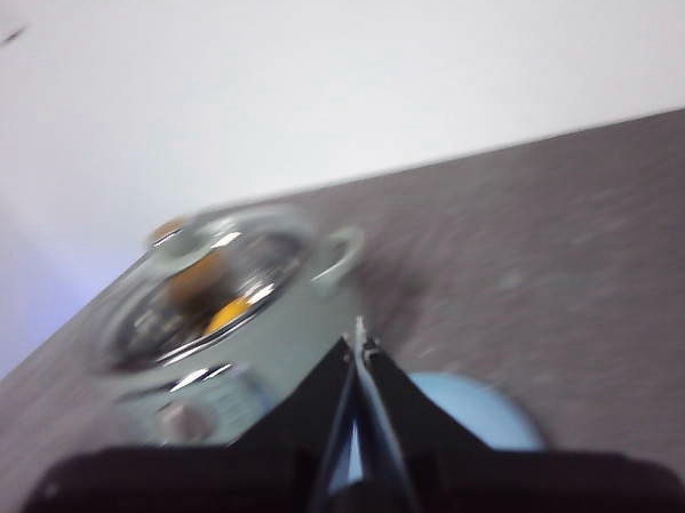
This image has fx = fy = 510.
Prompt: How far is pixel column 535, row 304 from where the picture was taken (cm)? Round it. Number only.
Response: 47

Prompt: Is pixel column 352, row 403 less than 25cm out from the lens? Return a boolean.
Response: True

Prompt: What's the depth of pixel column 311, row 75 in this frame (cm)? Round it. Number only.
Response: 83

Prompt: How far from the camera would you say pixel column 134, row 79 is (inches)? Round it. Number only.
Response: 39

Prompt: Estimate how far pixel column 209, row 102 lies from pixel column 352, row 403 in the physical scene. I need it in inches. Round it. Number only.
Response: 37

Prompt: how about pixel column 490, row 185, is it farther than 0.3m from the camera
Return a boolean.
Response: True

